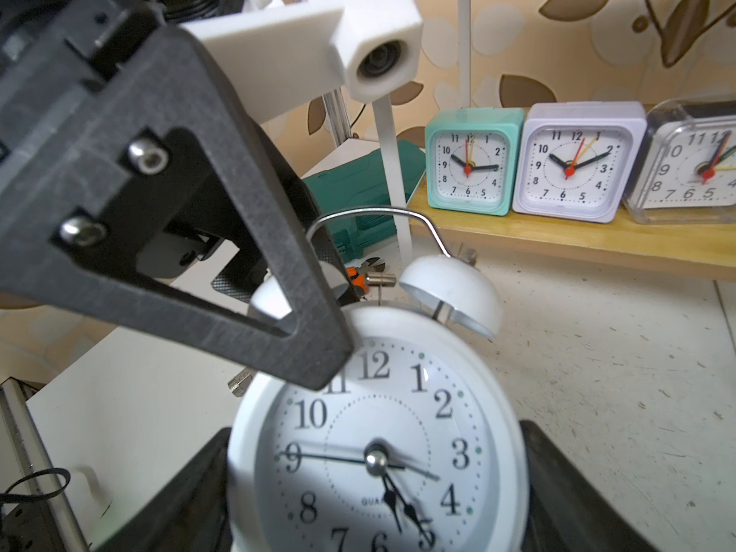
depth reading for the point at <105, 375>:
41.9 centimeters.
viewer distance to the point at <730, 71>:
36.3 centimeters.
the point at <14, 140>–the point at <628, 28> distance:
58.7 centimeters.
